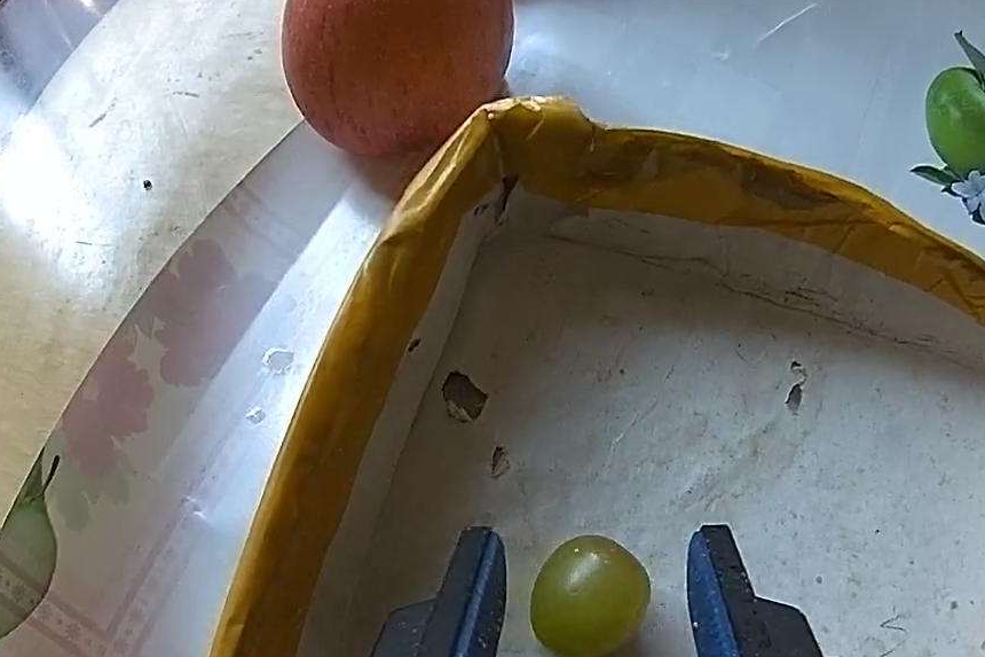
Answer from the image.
Query: Counting the green grape at (586, 587) and the apple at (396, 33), how many lie further left in the image than the apple: none or one?
Result: none
Query: In a left-right flipped copy of this picture, which side would the green grape at (586, 587) be on relative to the apple, right or left?
Result: left
Query: If a label said the green grape at (586, 587) is longer than the apple, would the label be inaccurate?
Result: yes
Query: Is this statement true or false: the green grape at (586, 587) is smaller than the apple in real life?
Result: true
